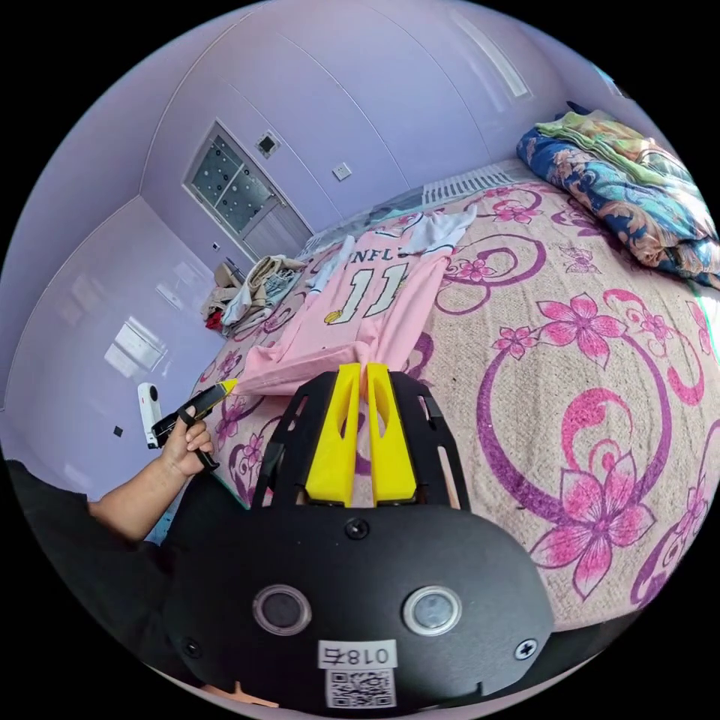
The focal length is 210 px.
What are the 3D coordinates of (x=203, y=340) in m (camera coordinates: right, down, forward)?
(-2.132, -0.348, 2.419)

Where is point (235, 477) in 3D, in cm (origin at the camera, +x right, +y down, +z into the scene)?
(-27.5, 24.3, 38.2)

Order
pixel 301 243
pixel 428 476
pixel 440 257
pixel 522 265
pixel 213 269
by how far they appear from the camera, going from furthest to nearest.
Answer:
pixel 213 269
pixel 301 243
pixel 440 257
pixel 522 265
pixel 428 476

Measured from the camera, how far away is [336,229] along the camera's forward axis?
4.318 ft

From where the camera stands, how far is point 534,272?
0.280 meters

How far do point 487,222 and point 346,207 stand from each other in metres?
1.331

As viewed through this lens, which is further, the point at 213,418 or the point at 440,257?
the point at 213,418

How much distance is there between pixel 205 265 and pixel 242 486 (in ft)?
10.698

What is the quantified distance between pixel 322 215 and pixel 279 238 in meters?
0.580

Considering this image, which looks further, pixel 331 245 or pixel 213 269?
pixel 213 269

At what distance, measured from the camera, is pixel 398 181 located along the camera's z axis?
3.604ft

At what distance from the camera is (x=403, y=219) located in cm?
76.9

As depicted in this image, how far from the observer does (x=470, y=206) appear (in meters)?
0.546

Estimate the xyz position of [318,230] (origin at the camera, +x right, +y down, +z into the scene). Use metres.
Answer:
(-0.366, -1.189, 1.624)

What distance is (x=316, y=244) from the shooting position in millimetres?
1321

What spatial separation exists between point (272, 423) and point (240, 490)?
0.169 metres

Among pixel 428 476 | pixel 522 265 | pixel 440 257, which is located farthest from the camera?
pixel 440 257

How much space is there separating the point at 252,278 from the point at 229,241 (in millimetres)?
1864

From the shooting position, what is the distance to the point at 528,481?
142 mm

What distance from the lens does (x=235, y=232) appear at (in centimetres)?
183.2

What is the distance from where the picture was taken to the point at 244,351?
2.555 ft

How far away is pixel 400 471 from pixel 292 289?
986mm
